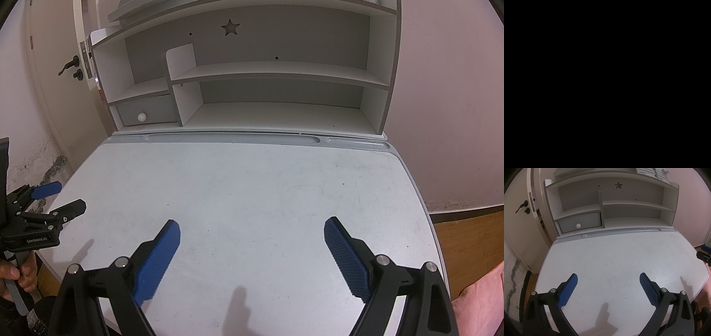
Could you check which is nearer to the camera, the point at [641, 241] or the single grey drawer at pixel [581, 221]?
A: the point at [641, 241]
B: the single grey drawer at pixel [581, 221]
A
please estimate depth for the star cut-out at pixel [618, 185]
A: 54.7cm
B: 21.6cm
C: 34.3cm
C
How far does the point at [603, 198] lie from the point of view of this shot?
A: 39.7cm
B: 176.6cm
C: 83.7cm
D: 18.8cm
A
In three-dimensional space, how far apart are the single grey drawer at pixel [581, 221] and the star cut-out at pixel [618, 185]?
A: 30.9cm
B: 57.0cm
A
